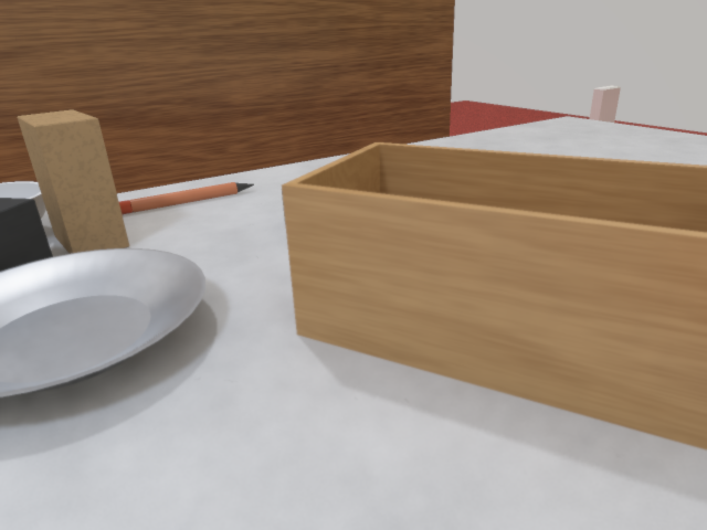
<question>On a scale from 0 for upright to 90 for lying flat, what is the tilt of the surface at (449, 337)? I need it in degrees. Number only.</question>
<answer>0</answer>
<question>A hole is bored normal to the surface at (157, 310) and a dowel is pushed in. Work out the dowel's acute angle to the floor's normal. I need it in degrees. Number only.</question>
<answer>27</answer>
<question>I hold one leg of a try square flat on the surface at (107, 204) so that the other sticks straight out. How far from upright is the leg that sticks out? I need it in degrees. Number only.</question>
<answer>90</answer>
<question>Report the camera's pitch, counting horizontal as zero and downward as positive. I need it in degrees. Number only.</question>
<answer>25</answer>
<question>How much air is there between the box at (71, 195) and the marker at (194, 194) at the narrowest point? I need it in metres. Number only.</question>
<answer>0.02</answer>
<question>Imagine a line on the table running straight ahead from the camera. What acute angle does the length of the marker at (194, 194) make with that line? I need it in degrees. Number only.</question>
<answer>62</answer>
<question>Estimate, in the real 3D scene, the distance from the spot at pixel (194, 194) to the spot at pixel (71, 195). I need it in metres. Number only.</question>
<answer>0.14</answer>
